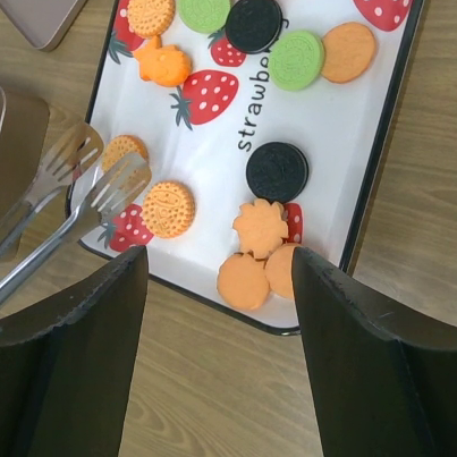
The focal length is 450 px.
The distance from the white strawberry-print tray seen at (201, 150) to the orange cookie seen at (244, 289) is 4.7 in.
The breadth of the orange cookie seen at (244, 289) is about 1.5 in.
